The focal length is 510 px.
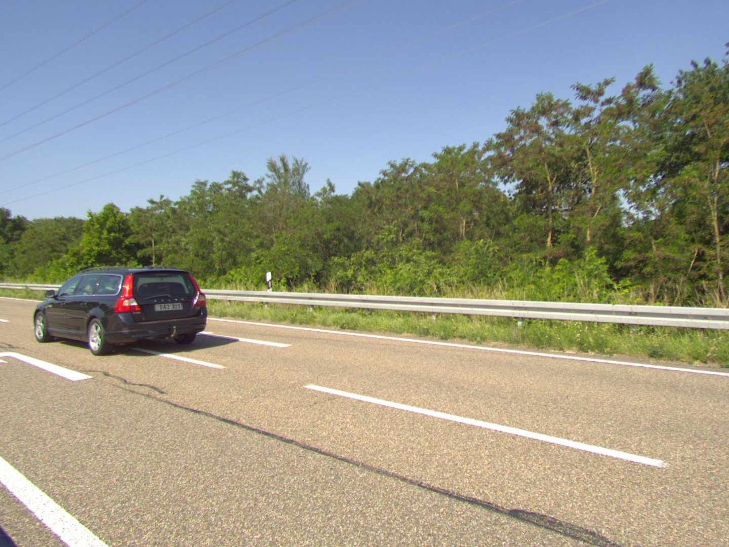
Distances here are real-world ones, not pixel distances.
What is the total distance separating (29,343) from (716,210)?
17.8m

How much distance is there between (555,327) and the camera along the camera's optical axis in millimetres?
9140

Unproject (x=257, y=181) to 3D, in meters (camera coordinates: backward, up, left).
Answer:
(-34.03, 6.07, 7.17)

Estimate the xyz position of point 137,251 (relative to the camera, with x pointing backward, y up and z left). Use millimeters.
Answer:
(-41622, 1755, 18525)

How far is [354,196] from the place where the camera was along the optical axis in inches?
1105

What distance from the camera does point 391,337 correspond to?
1059 centimetres

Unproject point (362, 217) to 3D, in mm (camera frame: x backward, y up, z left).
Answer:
(-26027, 2846, 107)

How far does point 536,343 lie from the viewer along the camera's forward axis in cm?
877

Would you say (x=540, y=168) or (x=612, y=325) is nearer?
(x=612, y=325)

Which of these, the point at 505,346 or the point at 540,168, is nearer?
the point at 505,346

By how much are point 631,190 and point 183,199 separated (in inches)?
1139

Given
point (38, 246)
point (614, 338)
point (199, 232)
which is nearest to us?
point (614, 338)

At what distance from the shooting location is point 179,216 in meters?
37.7

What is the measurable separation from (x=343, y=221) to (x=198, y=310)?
1856 centimetres

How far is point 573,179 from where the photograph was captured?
76.3 ft

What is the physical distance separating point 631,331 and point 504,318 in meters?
2.65

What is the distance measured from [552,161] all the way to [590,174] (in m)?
2.72

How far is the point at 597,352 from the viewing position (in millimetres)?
8022

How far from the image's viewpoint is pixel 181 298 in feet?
25.6

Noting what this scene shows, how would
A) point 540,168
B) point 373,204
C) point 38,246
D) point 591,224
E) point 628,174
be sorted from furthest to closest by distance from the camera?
point 38,246, point 373,204, point 540,168, point 591,224, point 628,174

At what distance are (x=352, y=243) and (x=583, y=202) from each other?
1246 centimetres

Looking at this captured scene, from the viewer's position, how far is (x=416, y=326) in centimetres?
1073

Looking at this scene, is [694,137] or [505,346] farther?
[694,137]
